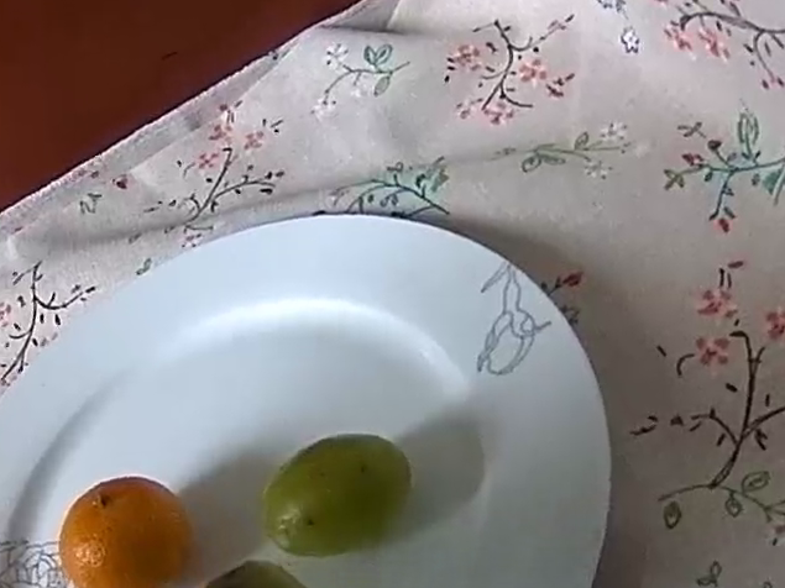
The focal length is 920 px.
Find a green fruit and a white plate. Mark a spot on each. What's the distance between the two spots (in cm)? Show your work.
Green fruit: at (336, 494), depth ≈ 21.2 cm
White plate: at (261, 344), depth ≈ 28.4 cm
Gap across the image ≈ 4.4 cm
Depth gap = 28.4 − 21.2 = 7.2 cm
Straight-line distance = √(gap across the image² + depth gap²) = √(4.4² + 7.2²) = 8.4 cm
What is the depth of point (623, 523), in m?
0.201
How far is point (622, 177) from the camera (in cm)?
25.4
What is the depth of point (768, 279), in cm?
22.0
